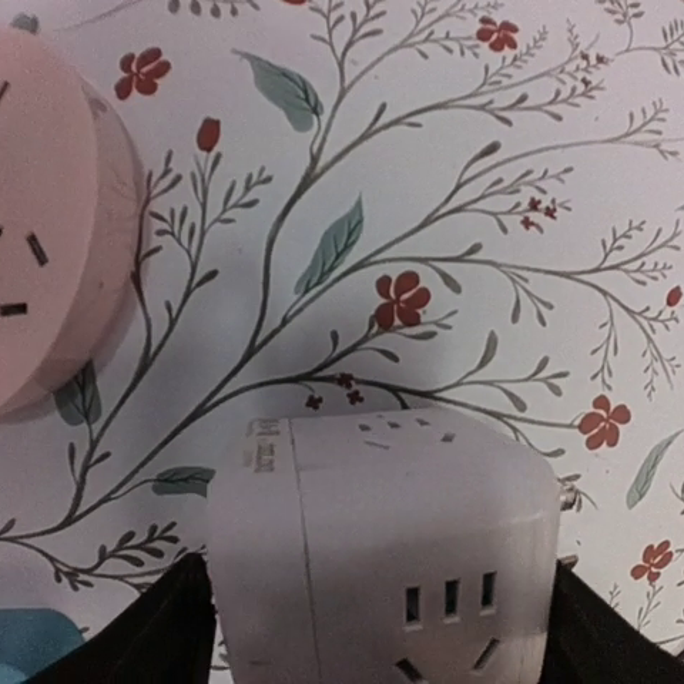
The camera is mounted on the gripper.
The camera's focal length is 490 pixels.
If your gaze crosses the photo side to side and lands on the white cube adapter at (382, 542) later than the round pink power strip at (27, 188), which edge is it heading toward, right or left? right
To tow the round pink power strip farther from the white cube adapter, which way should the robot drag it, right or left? left
